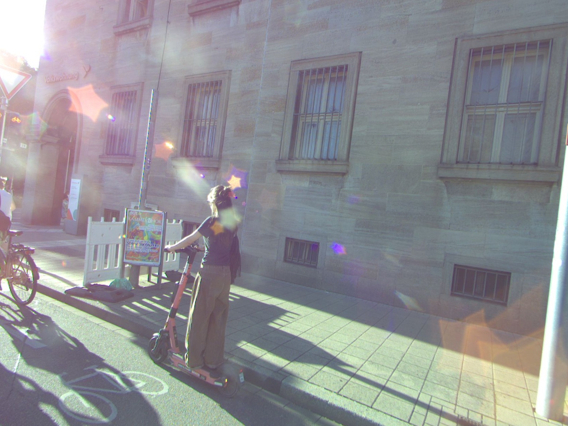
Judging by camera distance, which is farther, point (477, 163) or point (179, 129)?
point (179, 129)

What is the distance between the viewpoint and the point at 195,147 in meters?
9.39

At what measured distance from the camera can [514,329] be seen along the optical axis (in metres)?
5.65

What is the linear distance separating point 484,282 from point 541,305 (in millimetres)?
827

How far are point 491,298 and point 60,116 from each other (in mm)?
15316

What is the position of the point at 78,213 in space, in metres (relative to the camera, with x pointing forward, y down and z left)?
(11.03, 0.01, 6.62)

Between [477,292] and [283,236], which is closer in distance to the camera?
[477,292]

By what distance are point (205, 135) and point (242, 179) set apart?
1.86 metres

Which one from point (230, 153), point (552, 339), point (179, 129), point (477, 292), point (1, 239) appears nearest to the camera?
point (1, 239)

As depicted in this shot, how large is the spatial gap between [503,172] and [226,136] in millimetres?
5963

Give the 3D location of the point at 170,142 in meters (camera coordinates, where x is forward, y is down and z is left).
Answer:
(9.78, -1.90, 3.19)

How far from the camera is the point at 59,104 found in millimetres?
13121

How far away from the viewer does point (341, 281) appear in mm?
7067

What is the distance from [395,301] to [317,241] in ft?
6.26

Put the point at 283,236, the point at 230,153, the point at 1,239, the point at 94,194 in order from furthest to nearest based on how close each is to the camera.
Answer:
the point at 94,194, the point at 230,153, the point at 283,236, the point at 1,239

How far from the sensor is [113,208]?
10.8 m

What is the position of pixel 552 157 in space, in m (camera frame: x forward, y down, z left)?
(5.59, -0.82, -4.13)

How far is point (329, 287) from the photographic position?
7.18 m

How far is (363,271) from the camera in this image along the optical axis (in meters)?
6.89

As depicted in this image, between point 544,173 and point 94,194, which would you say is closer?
point 544,173

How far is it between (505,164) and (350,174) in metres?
2.61

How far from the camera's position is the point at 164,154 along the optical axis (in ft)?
32.3

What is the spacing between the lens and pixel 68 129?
14.3 m
